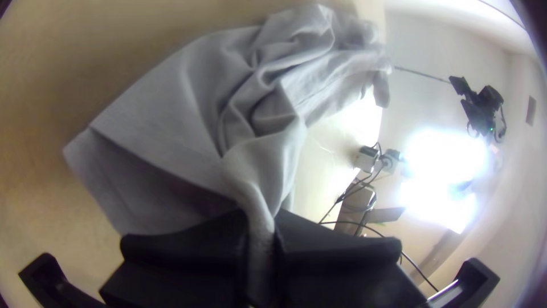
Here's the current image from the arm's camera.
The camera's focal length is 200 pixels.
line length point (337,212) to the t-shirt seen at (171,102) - 25.0 inches
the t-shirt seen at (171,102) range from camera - 4.9 inches
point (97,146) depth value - 4.0 inches
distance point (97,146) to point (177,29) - 4.1 inches
